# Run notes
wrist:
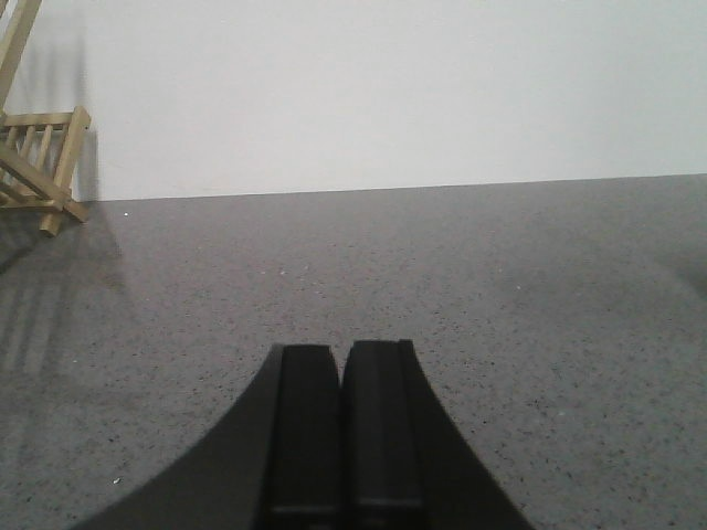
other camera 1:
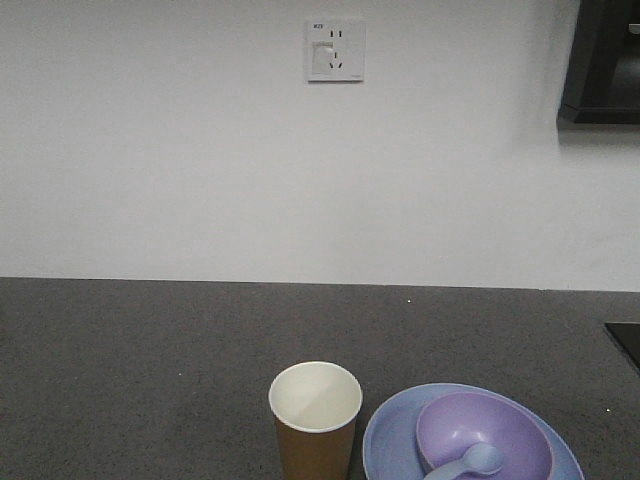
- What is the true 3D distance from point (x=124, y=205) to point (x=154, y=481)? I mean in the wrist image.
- 67.7 centimetres
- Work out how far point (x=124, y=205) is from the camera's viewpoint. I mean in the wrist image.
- 69.4 centimetres
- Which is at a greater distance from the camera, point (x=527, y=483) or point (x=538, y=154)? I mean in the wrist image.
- Point (x=538, y=154)
